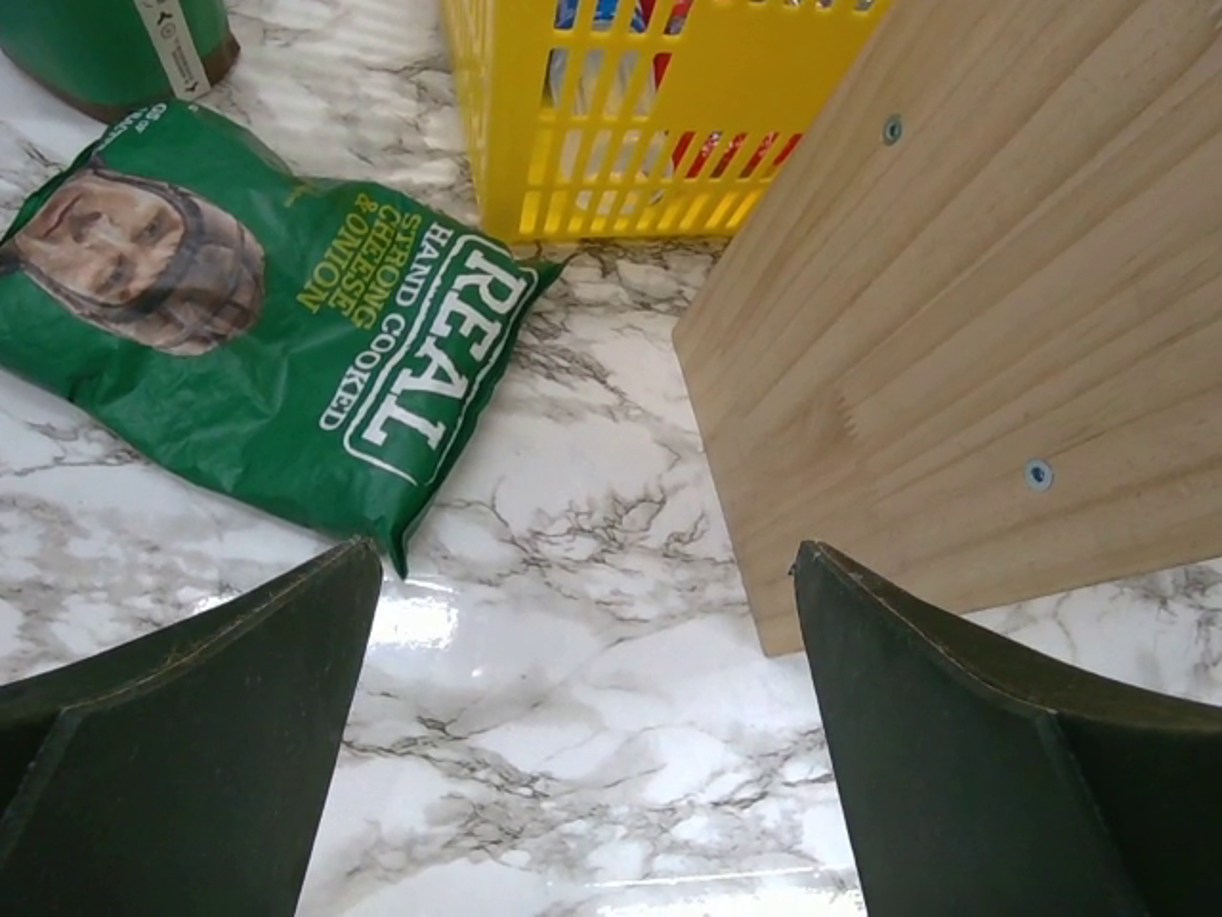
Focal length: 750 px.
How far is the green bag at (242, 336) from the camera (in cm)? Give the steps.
Actual size ~ 15.5 cm
Edges: (179, 473), (315, 180)
Size in pixels = sqrt((315 - 179)**2 + (473 - 180)**2) = 323 px
Distance = focal length * actual size / size in pixels = 750 * 15.5 / 323 = 36.0 cm
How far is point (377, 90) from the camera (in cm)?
45.5
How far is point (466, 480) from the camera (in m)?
0.39
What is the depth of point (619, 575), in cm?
39.7
